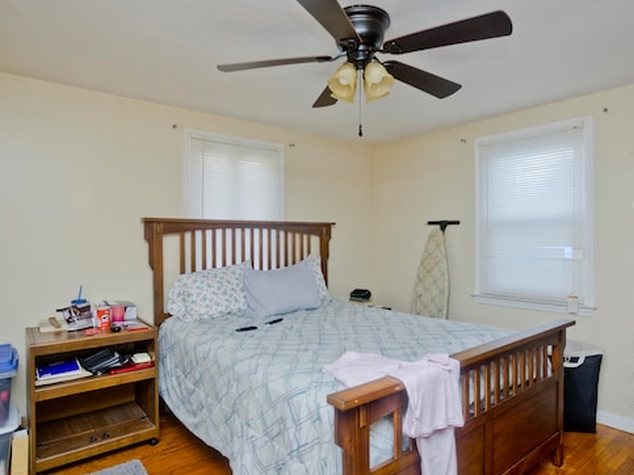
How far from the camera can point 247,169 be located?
3.63 metres

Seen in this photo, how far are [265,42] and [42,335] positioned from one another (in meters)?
2.12

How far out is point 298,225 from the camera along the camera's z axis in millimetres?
3891

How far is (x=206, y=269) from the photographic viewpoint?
10.7 ft

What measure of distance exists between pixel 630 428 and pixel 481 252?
5.29ft

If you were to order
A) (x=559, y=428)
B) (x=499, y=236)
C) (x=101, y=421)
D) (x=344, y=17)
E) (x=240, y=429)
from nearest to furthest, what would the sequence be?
1. (x=344, y=17)
2. (x=240, y=429)
3. (x=559, y=428)
4. (x=101, y=421)
5. (x=499, y=236)

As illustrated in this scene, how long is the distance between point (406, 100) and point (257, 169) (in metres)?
1.42

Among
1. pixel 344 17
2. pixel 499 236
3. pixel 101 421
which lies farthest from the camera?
pixel 499 236

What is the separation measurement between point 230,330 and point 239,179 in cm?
148

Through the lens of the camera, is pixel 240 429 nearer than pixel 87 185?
Yes

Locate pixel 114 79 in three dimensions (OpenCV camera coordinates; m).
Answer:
(-1.30, -1.02, 2.69)

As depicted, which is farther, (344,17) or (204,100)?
(204,100)

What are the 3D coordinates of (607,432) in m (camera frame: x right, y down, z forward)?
(1.99, 1.34, 2.73)

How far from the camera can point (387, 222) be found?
14.6 ft

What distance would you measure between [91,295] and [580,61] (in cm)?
346

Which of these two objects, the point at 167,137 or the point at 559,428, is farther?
the point at 167,137

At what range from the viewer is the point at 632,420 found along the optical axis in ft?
8.90

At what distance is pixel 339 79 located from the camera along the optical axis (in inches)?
71.1

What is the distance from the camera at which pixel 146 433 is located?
103 inches

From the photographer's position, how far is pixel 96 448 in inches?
95.7

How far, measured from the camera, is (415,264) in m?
4.14

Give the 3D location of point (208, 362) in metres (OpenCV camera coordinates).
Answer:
(-0.60, 0.69, 2.26)

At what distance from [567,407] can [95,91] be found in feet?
12.9
